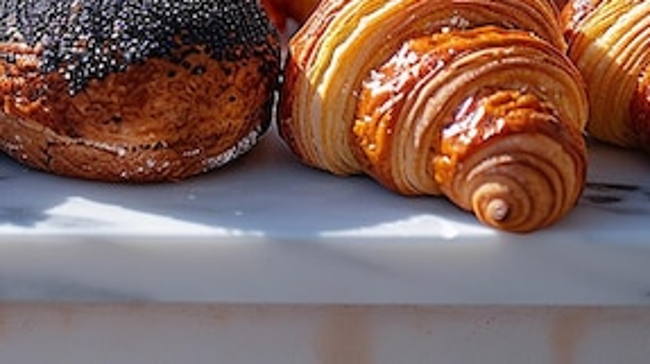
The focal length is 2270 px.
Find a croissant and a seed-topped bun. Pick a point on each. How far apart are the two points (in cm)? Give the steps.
Croissant: at (442, 89), depth ≈ 67.5 cm
Seed-topped bun: at (121, 62), depth ≈ 68.6 cm
Offset in the image plane ≈ 9.6 cm
Depth offset = 68.6 - 67.5 = 1.1 cm
Total distance = √(offset in the image plane² + depth offset²) = √(9.6² + 1.1²) = 9.7 cm
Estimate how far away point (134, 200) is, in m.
0.688
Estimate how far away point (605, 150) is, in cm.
72.9
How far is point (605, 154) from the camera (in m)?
0.725
